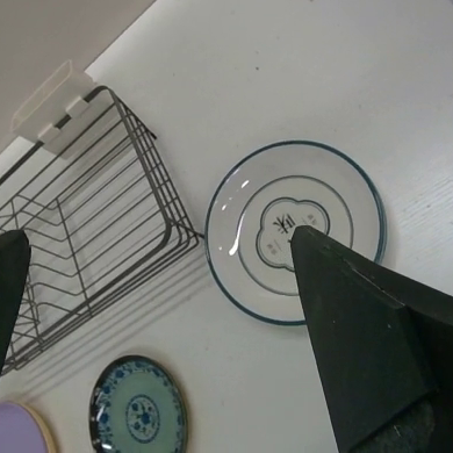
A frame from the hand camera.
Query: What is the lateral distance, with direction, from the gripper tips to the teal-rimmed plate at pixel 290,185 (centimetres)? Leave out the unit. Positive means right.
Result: 14.1
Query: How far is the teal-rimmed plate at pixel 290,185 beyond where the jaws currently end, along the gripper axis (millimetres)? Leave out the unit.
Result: 256
